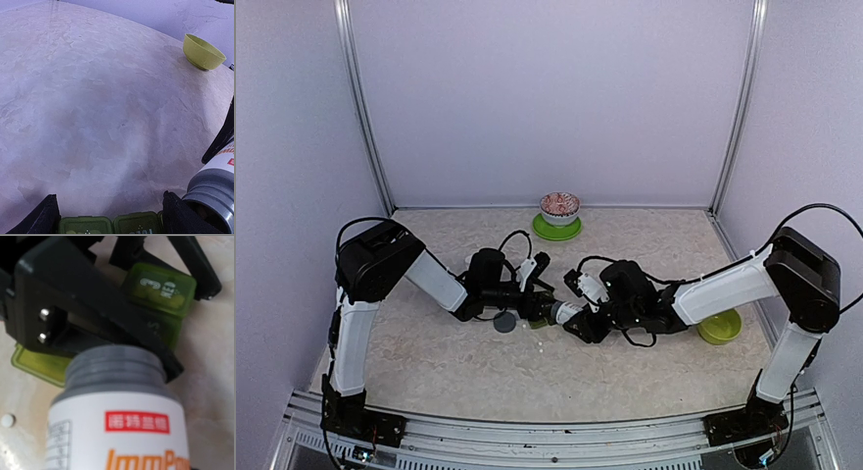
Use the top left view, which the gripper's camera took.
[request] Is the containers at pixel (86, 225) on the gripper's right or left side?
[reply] Left
